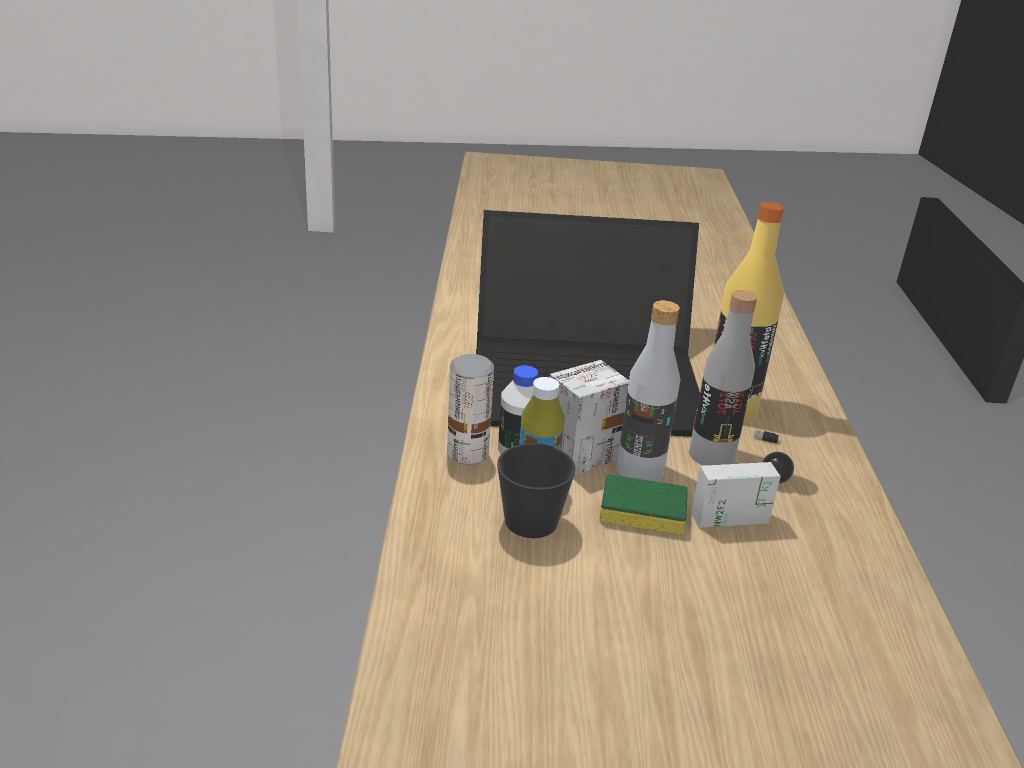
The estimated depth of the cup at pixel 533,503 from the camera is 3.5 feet.
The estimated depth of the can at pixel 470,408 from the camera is 3.9 feet.
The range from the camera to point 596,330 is 4.9 feet.
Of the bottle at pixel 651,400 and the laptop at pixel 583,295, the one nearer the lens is the bottle.
